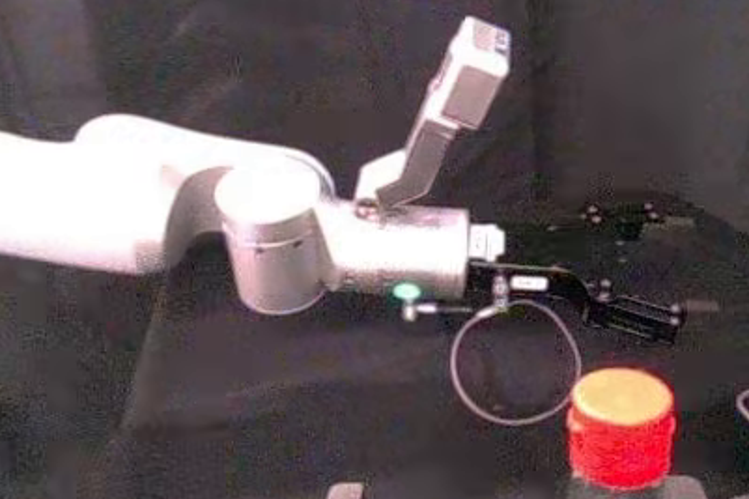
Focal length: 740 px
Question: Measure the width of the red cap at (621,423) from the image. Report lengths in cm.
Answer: roughly 2.9 cm

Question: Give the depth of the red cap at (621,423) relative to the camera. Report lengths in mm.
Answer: roughly 201 mm

